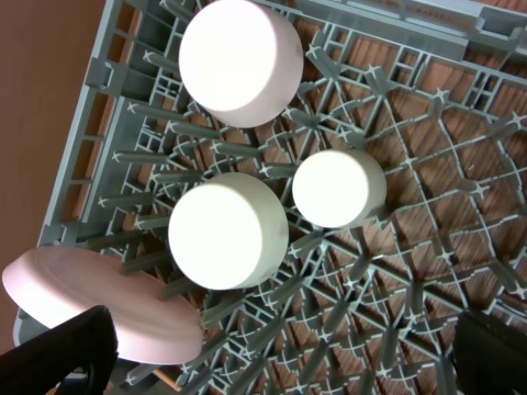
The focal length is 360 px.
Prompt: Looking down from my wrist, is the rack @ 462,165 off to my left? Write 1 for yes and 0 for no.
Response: 0

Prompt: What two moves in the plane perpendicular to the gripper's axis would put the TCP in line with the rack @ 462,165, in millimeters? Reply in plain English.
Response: To center the rack @ 462,165 on the tool axis, the gripper moves 164 mm to the right and 39 mm down.

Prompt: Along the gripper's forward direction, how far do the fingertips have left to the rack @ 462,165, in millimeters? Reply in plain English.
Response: The fingertips would draw even with the rack @ 462,165 after a forward move of 240 mm.

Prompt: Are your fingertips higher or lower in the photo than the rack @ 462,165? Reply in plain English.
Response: In the photo, the fingertips appear lower than the rack @ 462,165.

